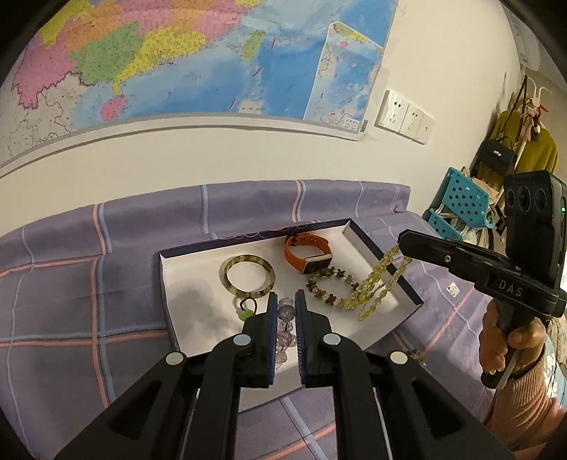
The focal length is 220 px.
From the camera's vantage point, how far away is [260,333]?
0.283 feet

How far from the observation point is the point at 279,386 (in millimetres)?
174

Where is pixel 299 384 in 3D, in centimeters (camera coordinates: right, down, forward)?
(1.5, 13.5, 17.9)

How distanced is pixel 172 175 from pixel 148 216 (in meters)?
0.07

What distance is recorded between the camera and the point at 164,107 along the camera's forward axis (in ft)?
0.66

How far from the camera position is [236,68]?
0.671ft

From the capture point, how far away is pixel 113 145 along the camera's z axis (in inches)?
7.69

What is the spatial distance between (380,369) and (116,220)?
33.7 cm

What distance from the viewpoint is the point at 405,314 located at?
0.27 metres

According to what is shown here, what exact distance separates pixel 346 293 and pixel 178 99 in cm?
33.5

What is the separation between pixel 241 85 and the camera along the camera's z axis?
8.92 inches

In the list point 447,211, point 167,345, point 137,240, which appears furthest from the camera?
point 447,211

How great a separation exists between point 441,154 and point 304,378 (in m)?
0.83

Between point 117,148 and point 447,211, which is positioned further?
point 447,211

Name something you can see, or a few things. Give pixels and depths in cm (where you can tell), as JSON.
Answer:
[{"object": "clear crystal bead bracelet", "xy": [286, 315]}, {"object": "white tray", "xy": [198, 294], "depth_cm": 22.7}, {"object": "orange watch", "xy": [307, 252]}, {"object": "greenish bangle", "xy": [247, 275]}, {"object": "brown bead bracelet", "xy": [330, 287]}, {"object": "small green pendant", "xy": [246, 311]}]

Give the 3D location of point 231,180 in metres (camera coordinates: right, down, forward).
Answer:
(-0.083, -0.103, 0.328)

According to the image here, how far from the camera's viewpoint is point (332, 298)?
0.26 metres

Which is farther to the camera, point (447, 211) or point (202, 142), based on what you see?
point (447, 211)
